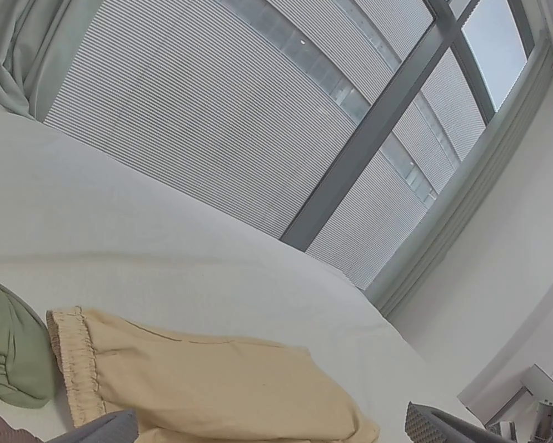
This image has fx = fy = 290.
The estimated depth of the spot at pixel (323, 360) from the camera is 57 centimetres.
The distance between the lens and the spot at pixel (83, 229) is 44 centimetres.
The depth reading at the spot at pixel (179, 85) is 106 centimetres.
